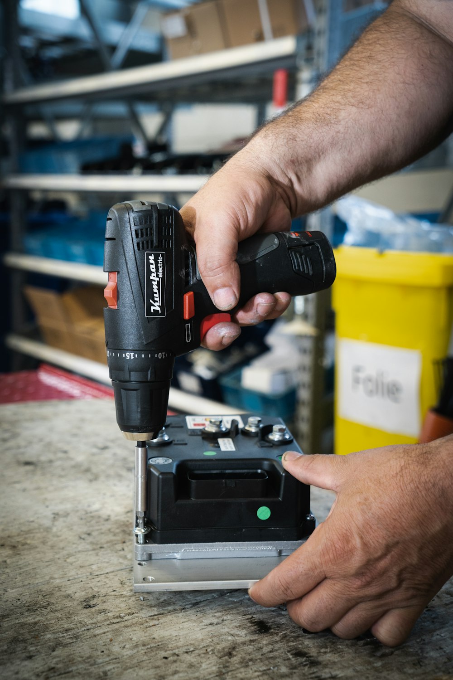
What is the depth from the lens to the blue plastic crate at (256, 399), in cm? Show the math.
Edges: (220, 381), (295, 406)
Actual size parallel to the image plane ≈ 27.4 cm
Apparent size = √((295 - 220)² + (406 - 381)²) = 79 px
Focal length ≈ 580 px
Distance = focal length · actual size / apparent size = 580 · 27.4 / 79 = 201.2 cm
